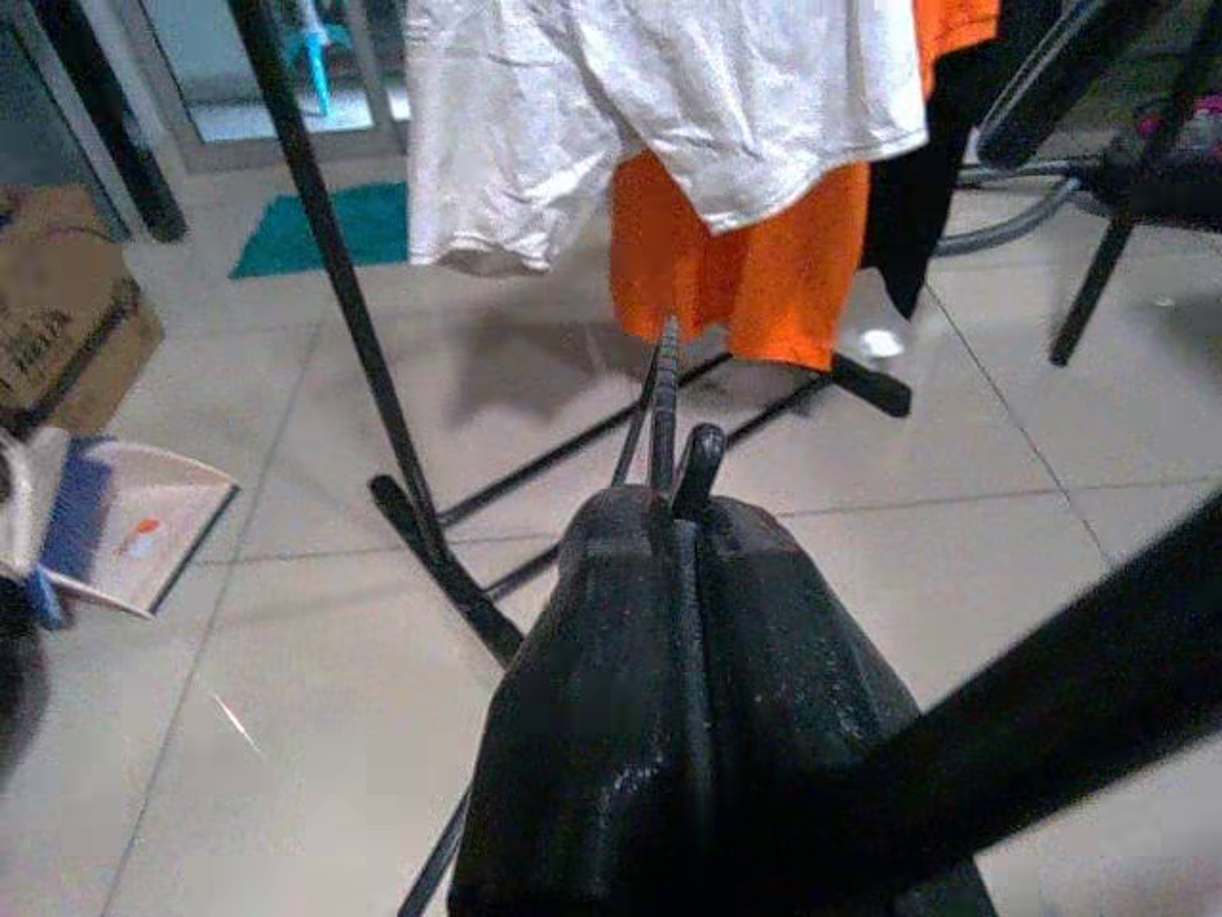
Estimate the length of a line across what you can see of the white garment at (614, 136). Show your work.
Real size ≈ 47.5 cm
Edges: (409, 136), (925, 136)
Size in pixels = 925 - 409 = 516 px
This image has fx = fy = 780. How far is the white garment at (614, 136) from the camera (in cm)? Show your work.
Distance = focal length · real size / size in pixels = 780 · 47.5 / 516 = 71.8 cm
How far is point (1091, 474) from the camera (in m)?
1.048
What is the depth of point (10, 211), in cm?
107.1
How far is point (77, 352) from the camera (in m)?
1.132
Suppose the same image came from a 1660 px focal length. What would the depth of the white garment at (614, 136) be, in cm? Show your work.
Distance = focal length · real size / size in pixels = 1660 · 47.5 / 516 = 152.8 cm
